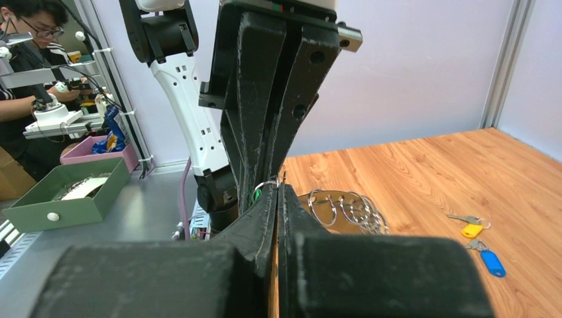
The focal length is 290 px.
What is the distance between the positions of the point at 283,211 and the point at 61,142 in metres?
1.437

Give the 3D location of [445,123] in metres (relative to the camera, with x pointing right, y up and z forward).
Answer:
(0.503, 0.102, 0.848)

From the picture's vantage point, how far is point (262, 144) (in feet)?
0.544

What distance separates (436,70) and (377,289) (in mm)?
885

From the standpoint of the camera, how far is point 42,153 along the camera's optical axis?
49.83 inches

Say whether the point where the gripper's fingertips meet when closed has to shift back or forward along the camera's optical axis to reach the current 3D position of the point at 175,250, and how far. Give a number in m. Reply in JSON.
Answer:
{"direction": "back", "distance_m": 0.115}

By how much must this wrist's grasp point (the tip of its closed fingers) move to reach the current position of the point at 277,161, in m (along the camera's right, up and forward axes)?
(0.005, 0.016, 0.020)

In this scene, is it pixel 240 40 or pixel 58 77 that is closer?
pixel 240 40

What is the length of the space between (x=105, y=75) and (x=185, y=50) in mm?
358

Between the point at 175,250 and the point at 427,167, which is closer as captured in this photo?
the point at 175,250

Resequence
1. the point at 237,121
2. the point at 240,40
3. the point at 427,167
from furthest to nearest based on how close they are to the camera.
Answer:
the point at 427,167 > the point at 237,121 > the point at 240,40

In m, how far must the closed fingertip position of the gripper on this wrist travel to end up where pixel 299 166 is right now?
0.606

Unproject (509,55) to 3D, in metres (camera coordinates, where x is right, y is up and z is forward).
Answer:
(0.613, 0.271, 0.747)

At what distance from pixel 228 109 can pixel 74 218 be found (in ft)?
2.014

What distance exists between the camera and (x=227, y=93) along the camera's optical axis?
0.181 meters

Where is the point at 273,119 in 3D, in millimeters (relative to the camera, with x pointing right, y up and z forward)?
(-3, 22, 163)

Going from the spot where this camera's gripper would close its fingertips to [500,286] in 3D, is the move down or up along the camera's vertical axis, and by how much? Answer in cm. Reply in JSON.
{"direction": "down", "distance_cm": 16.9}

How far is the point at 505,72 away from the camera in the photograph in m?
0.768

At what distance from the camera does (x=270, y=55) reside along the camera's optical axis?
0.140 m

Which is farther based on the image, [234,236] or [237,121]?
[237,121]

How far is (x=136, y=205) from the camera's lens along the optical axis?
67.4cm

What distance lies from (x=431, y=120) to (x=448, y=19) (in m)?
0.274

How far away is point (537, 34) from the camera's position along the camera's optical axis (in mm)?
682

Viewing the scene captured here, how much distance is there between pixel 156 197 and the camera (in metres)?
0.691

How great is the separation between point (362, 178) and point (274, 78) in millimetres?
569

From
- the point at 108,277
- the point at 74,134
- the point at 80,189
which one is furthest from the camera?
the point at 74,134

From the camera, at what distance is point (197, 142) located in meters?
0.458
